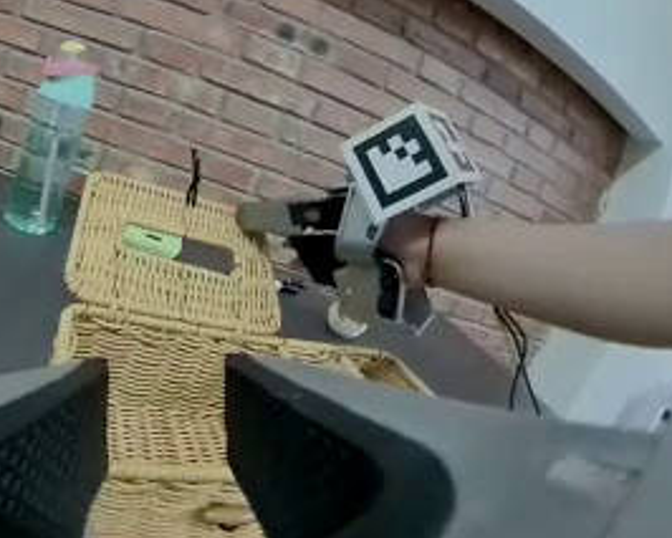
**Work out which of the surface at [51, 150] and the surface at [135, 445] is closer to the camera. Answer in a sentence.**
Of the surface at [51, 150] and the surface at [135, 445], the camera is closer to the surface at [135, 445].

**Range to the raised lid located at [152, 256]? Answer in a sentence.**
The distance from the camera to the raised lid located at [152, 256] is 28.3 centimeters.

**What is the depth value of the box located at [160, 347]? Answer in a sentence.**
Looking through the camera, the box located at [160, 347] is about 26.9 centimeters away.

**What's the distance to the surface at [152, 306] from the camera position? Answer in a sentence.**
Measured from the camera, the surface at [152, 306] is 26.5 centimeters away.

**For the log: distance between the raised lid located at [152, 256] and the box located at [160, 347]? Answer in a sentence.**
The distance from the raised lid located at [152, 256] to the box located at [160, 347] is 7.3 centimeters.

